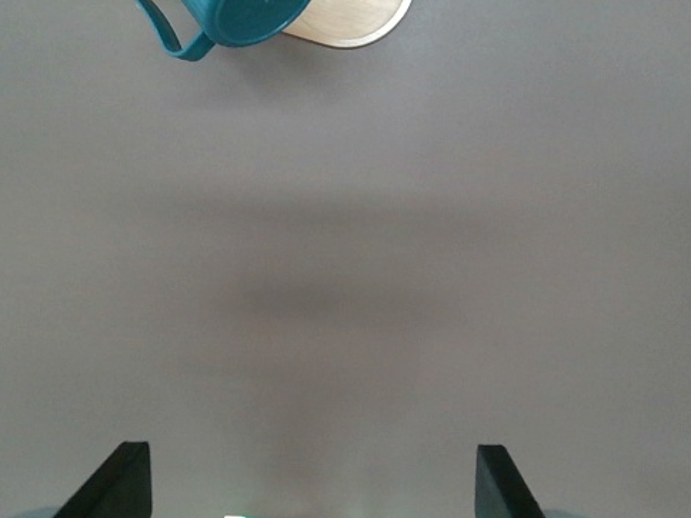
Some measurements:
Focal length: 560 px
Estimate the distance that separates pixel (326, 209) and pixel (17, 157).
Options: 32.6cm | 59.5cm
32.6cm

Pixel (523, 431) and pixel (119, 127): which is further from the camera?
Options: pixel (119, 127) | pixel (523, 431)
pixel (523, 431)

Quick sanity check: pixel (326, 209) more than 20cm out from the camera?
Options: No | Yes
Yes

